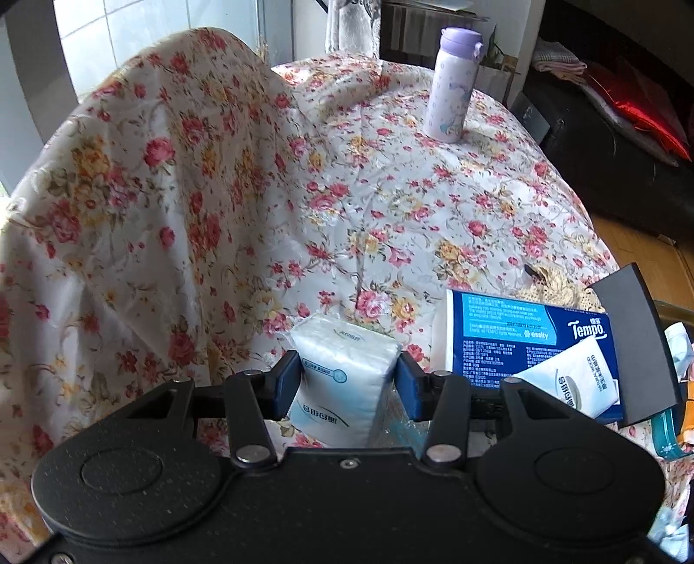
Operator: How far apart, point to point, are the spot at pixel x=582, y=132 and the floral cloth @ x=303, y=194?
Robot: 0.934 metres.
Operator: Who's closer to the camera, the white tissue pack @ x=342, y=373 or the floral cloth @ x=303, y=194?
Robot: The white tissue pack.
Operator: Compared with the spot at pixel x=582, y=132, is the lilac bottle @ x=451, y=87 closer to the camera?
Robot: Yes.
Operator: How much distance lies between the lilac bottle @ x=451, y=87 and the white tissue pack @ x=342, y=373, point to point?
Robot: 0.421 metres.
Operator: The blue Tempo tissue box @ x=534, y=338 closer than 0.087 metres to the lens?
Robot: No.
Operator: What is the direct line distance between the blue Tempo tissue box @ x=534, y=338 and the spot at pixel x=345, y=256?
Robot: 0.185 metres.
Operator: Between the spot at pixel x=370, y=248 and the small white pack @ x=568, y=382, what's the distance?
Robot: 0.218 metres.
